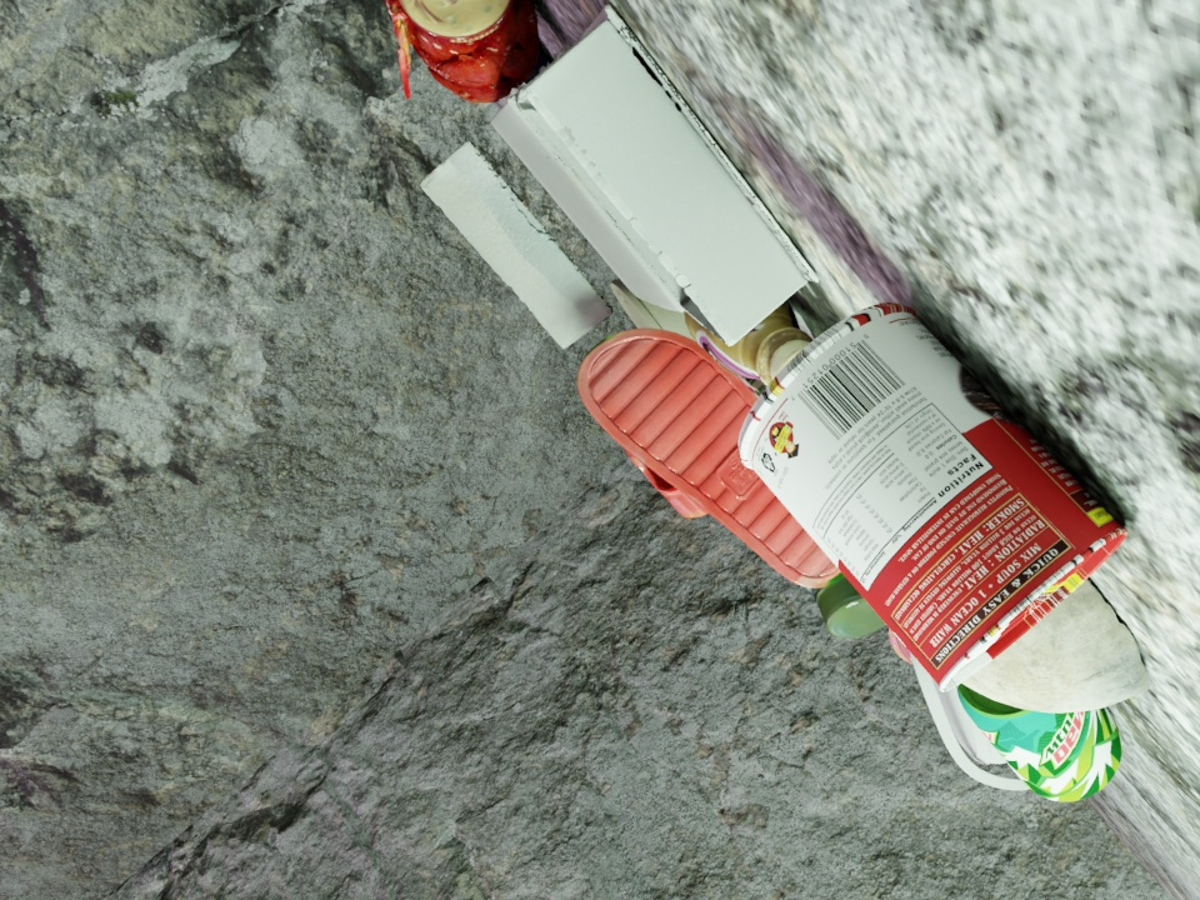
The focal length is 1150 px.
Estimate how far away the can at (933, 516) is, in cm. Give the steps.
Edge pixels: (790, 362), (1043, 617)
True span across the view ≈ 13.2 cm
Apparent span = √((1043 - 790)² + (617 - 362)²) = 359 px
Distance = focal length · true span / apparent span = 1150 · 13.2 / 359 = 42.3 cm
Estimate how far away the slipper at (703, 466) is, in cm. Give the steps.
Edge pixels: (614, 335), (829, 581)
True span across the view ≈ 24.4 cm
Apparent span = √((829 - 614)² + (581 - 335)²) = 327 px
Distance = focal length · true span / apparent span = 1150 · 24.4 / 327 = 85.8 cm
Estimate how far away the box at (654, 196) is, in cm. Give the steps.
Edge pixels: (550, 63), (757, 325)
True span across the view ≈ 20.6 cm
Apparent span = √((757 - 550)² + (325 - 63)²) = 334 px
Distance = focal length · true span / apparent span = 1150 · 20.6 / 334 = 70.9 cm
